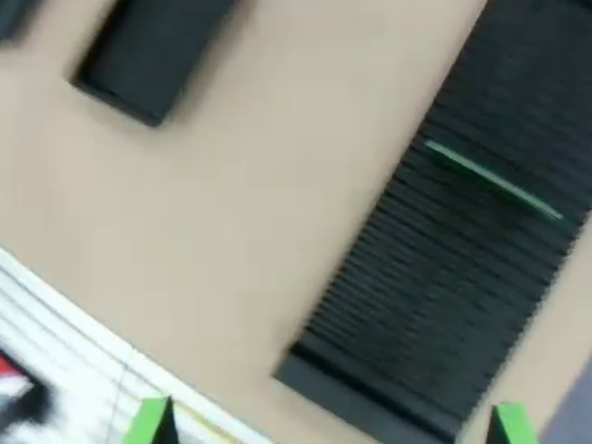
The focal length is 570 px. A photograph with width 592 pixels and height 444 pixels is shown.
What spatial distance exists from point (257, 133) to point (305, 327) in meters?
0.194

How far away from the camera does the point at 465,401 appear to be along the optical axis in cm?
47.5

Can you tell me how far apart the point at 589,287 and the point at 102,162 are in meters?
0.509

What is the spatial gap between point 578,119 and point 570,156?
0.036 meters

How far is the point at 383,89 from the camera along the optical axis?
1.750 feet

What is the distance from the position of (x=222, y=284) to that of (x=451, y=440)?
26.2 cm

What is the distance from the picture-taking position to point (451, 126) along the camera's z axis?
49.5 centimetres

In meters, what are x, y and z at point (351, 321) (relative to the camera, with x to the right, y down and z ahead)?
(0.049, 0.089, 0.501)

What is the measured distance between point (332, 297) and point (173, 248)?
0.564ft

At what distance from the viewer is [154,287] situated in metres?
0.567

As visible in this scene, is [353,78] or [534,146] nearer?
[534,146]

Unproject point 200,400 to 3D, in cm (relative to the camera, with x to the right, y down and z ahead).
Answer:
(-12.1, 22.3, 68.4)

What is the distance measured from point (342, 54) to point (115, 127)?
0.252 m

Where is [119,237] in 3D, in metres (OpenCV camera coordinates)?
(-0.185, 0.015, 0.579)

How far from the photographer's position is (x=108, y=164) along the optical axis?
58.8cm

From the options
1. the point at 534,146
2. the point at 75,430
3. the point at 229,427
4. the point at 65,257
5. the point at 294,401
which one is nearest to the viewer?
the point at 534,146

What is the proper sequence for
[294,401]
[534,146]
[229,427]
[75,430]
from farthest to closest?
[75,430] > [229,427] > [294,401] > [534,146]

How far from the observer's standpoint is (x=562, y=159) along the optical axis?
0.472m

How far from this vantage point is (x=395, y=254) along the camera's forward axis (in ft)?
1.634

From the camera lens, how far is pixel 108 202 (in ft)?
1.917

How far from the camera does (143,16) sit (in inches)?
23.28

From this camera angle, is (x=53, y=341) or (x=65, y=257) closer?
(x=65, y=257)

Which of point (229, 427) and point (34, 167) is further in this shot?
point (229, 427)
